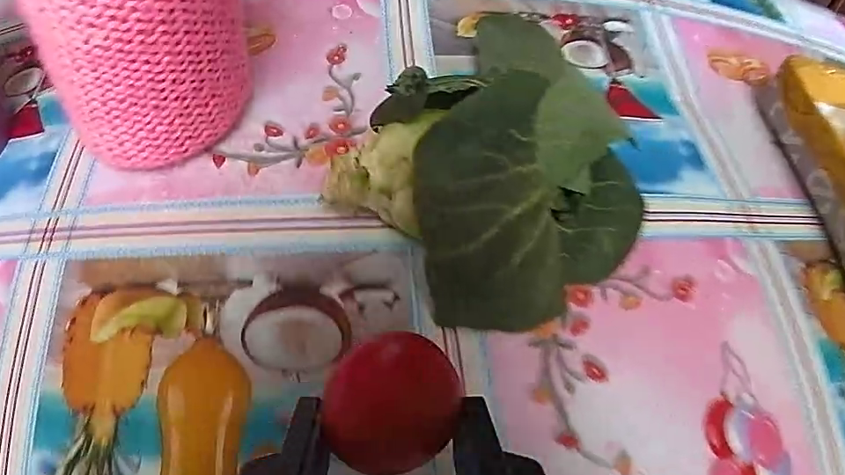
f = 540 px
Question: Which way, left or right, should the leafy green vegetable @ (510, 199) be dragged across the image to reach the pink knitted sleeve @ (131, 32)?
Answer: left

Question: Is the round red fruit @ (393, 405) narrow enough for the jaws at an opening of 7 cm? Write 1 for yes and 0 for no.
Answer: 1

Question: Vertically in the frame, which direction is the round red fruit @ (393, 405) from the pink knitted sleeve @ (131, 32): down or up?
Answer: down

